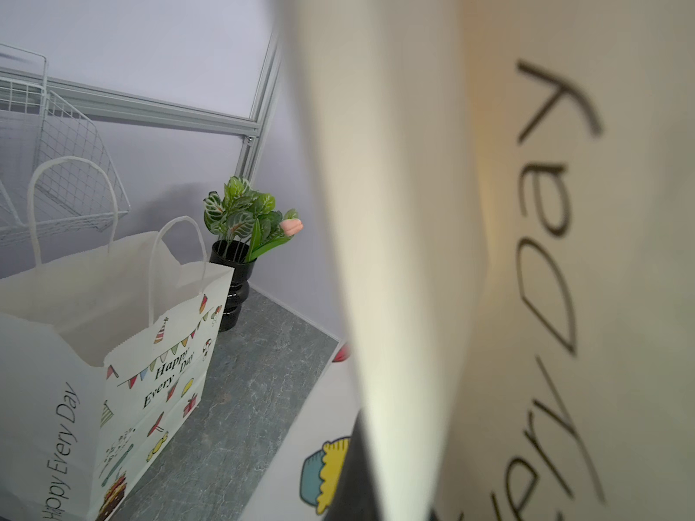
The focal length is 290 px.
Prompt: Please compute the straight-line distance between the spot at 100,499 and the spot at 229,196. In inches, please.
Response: 18.2

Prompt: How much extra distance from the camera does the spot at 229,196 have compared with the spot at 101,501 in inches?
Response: 10.4

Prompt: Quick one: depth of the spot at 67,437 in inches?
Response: 11.9

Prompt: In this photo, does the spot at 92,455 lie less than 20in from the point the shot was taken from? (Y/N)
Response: Y

